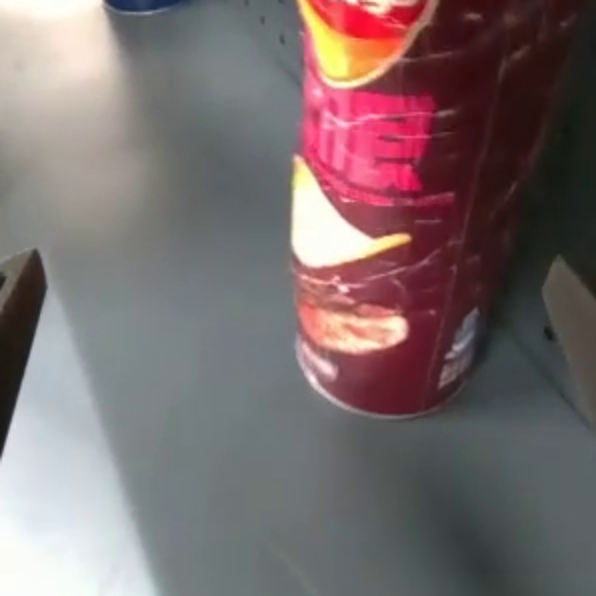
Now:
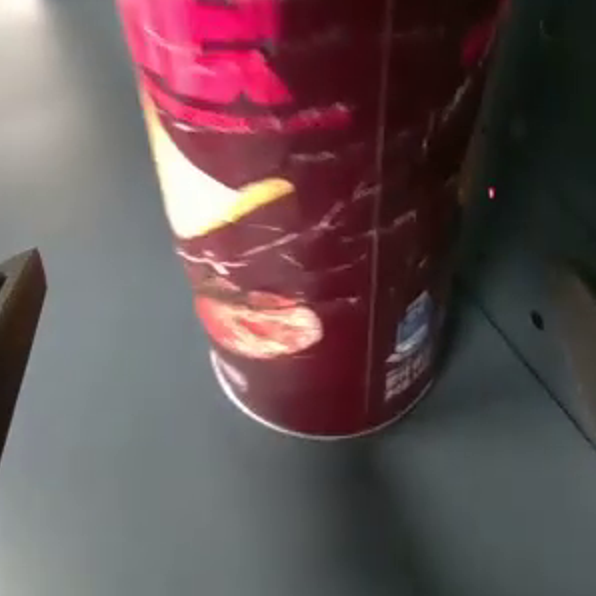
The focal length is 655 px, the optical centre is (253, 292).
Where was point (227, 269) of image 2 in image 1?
[348, 288]
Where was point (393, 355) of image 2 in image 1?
[449, 352]
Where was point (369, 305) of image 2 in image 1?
[441, 315]
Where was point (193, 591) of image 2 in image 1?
[294, 528]
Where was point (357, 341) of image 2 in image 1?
[429, 341]
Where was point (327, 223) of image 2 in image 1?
[427, 260]
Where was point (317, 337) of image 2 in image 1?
[402, 337]
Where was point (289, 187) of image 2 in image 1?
[408, 238]
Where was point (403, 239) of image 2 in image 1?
[470, 272]
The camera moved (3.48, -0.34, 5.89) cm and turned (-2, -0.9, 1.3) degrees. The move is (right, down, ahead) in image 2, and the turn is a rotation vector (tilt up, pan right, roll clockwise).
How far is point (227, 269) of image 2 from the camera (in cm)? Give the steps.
In image 1: (348, 288)
Lens distortion: small
Corrected for the turn = (348, 288) rotated by (2, 0.9, -1.3) degrees = (358, 263)
Shift in x = 358 − 227 = 131 px
Pixels from centre = 358 − 253 = 105 px
Depth = (focal length × move right − pixels from centre × move ahead) / shift = (655 × 3.48 − 105 × 5.89) / 131 = (2279.4 − 618.45) / 131 = 1660.95 / 131 = 12.7 cm
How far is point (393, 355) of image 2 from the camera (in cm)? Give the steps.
In image 1: (449, 352)
Lens distortion: small
Corrected for the turn = (449, 352) rotated by (2, 0.9, -1.3) degrees = (461, 325)
Shift in x = 461 − 393 = 68 px
Pixels from centre = 461 − 253 = 208 px
Depth = (focal length × move right − pixels from centre × move ahead) / shift = (655 × 3.48 − 208 × 5.89) / 68 = (2279.4 − 1225.12) / 68 = 1054.28 / 68 = 15.5 cm
